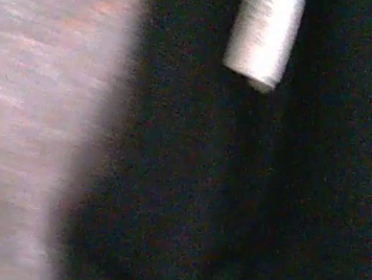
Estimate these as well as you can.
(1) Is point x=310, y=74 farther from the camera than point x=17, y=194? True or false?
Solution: True
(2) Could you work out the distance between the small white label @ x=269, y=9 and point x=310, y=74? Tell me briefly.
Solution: Straight-line distance, the small white label @ x=269, y=9 to point x=310, y=74: 1.9 cm.
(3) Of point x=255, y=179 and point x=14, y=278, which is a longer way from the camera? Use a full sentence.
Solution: Of point x=255, y=179 and point x=14, y=278, the one with the larger depth is point x=255, y=179.
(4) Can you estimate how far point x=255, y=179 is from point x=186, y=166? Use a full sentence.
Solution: Measured in 3D, the distance from point x=186, y=166 to point x=255, y=179 is 2.1 cm.
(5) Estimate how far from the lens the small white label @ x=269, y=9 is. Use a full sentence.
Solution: From where the picture was taken, the small white label @ x=269, y=9 is about 13.6 cm away.
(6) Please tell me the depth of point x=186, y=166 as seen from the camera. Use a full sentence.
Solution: Point x=186, y=166 sits 13.7 cm from the camera.
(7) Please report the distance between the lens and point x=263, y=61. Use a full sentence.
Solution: The depth of point x=263, y=61 is 13.6 cm.
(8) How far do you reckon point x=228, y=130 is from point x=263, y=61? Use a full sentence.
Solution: As the crow flies, point x=228, y=130 to point x=263, y=61 is 1.8 cm.
